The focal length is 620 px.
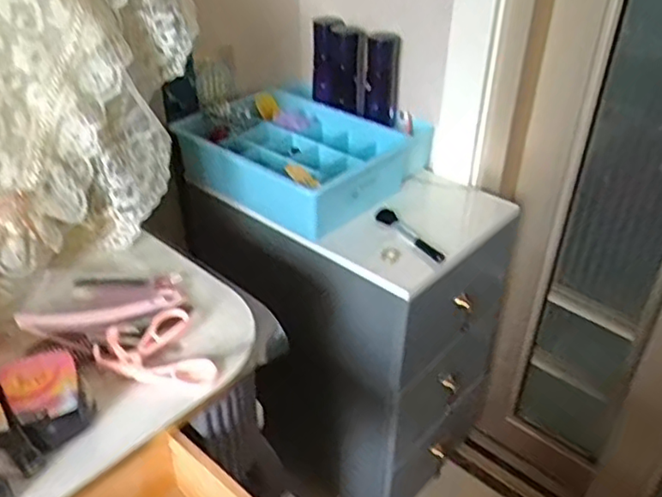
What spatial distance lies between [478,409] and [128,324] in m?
0.80

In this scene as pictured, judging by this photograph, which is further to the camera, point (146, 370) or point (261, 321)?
point (261, 321)

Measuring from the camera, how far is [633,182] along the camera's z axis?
3.392ft

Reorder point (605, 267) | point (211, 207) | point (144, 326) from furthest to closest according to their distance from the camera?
1. point (605, 267)
2. point (211, 207)
3. point (144, 326)

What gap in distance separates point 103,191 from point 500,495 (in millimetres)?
916

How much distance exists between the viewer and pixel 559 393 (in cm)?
110.6

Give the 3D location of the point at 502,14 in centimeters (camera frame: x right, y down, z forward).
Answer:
(23.0, -31.3, 82.7)

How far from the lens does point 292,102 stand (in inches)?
39.40

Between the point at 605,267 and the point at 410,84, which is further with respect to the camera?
the point at 605,267

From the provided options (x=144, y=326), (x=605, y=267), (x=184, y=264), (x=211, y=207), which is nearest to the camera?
(x=144, y=326)

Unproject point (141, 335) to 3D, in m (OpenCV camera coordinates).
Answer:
(-0.164, 0.076, 0.536)

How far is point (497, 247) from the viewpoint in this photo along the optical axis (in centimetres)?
107.3

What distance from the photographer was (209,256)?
3.188ft

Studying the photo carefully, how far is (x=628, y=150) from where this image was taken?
1138 mm

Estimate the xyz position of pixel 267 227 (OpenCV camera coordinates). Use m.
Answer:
(-0.086, -0.028, 0.831)

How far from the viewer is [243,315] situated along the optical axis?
58.1 cm

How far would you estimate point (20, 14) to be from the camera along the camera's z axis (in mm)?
558

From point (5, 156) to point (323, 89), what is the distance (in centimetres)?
54.6

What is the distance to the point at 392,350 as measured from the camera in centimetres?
75.1

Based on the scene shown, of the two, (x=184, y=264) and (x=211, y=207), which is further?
(x=211, y=207)

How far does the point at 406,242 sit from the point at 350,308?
10.9 cm

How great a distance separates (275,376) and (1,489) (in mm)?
713

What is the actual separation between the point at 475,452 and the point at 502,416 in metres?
0.10
